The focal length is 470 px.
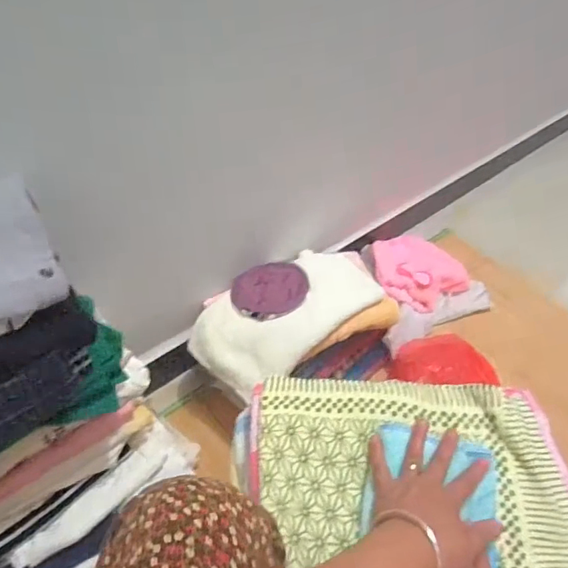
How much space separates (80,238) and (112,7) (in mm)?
373

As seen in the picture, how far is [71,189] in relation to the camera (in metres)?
0.775

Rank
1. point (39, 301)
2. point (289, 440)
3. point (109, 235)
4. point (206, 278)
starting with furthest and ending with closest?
point (206, 278) > point (109, 235) > point (289, 440) > point (39, 301)

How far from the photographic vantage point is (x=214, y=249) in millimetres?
912

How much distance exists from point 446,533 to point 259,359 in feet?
1.303

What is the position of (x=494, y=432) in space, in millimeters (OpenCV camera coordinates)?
(247, 175, 554)

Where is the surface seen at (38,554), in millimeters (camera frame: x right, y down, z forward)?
(-299, 330, 576)

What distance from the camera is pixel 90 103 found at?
2.533ft

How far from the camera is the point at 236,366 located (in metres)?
0.769

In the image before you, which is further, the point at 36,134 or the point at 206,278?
the point at 206,278

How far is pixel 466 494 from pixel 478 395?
0.426 feet

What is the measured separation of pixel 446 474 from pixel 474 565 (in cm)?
8.3

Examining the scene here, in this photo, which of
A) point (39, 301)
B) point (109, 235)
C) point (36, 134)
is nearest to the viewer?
point (39, 301)

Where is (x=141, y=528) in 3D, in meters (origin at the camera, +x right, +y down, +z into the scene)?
(-0.099, 0.169, 0.326)

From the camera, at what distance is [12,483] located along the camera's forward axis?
571mm

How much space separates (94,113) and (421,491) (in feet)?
2.396

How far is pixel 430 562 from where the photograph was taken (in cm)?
40.4

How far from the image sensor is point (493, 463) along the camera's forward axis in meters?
0.510

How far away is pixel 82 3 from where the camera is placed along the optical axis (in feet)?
2.395

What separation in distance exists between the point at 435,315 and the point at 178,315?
0.567 metres

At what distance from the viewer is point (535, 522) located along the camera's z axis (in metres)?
0.491

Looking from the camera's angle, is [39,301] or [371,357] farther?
[371,357]

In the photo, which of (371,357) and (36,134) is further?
(371,357)
